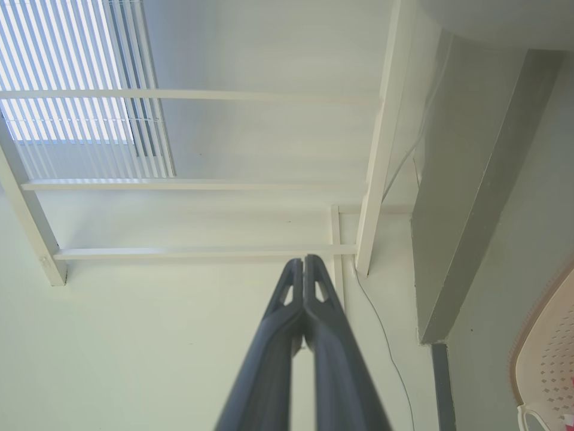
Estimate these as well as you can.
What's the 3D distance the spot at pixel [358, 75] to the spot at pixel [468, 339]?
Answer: around 79.4 centimetres
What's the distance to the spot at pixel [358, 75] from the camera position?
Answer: around 85.4 centimetres
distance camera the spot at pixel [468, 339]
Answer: around 73.0 centimetres
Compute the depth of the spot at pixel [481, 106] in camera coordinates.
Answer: around 57.7 centimetres
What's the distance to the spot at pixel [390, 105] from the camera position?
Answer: around 63.5 centimetres
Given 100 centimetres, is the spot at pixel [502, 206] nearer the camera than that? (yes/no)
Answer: yes
